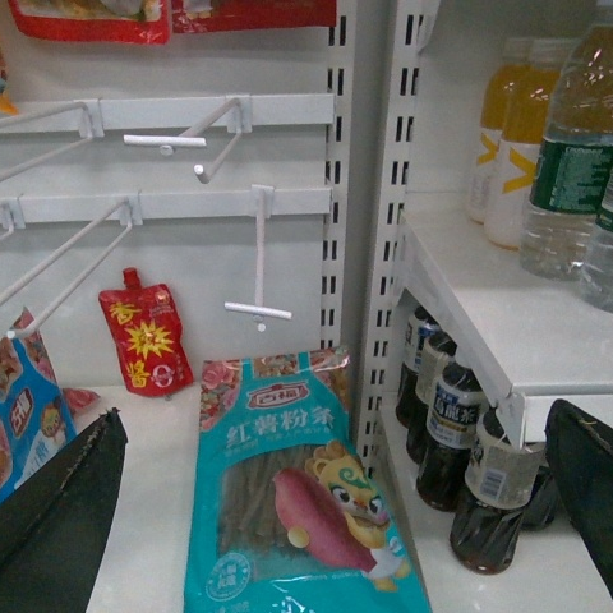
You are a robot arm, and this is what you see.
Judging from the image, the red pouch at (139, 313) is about 0.18 meters long.
